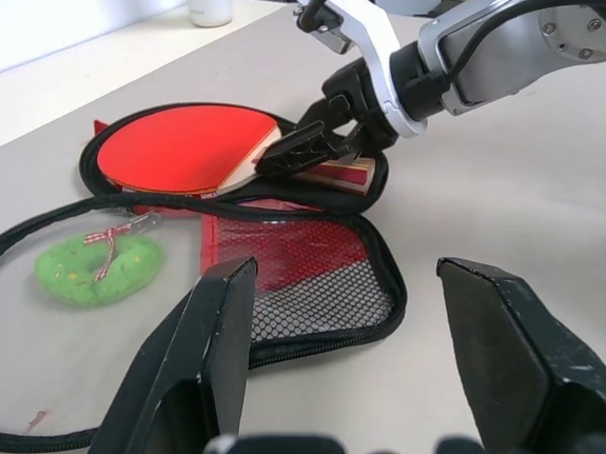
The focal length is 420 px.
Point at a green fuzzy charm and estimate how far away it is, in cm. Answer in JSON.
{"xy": [67, 268], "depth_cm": 26.9}
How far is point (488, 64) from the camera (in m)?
0.233
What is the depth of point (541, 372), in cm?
6.2
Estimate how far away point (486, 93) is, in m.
0.245
